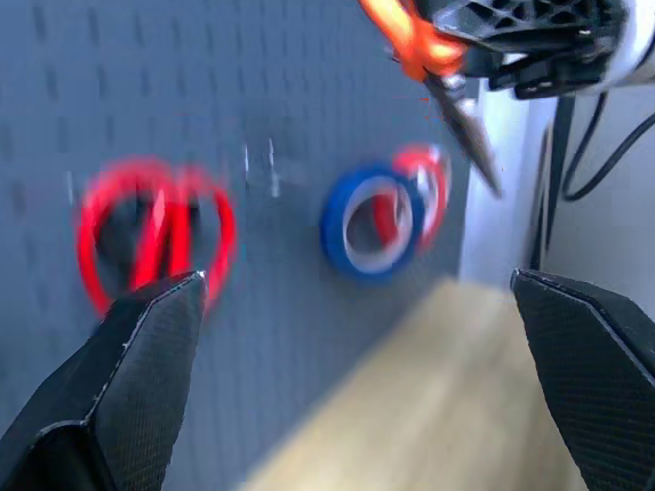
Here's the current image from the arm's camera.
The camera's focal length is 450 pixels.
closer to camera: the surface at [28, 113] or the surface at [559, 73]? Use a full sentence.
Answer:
Of the surface at [28, 113] and the surface at [559, 73], the camera is closer to the surface at [28, 113].
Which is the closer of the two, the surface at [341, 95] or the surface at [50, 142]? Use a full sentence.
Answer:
In the depth comparison of the surface at [341, 95] and the surface at [50, 142], the closer one is the surface at [50, 142].
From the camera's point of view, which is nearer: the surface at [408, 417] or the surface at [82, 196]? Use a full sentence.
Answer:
Of the surface at [82, 196] and the surface at [408, 417], the one nearer the lens is the surface at [82, 196].
